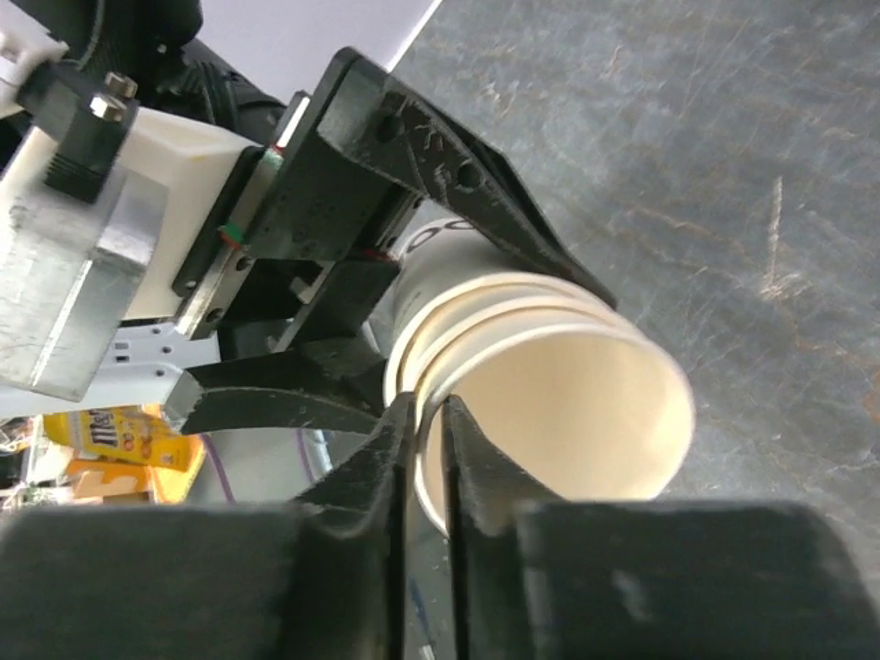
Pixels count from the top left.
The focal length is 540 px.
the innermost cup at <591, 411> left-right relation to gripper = right
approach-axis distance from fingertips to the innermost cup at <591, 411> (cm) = 2
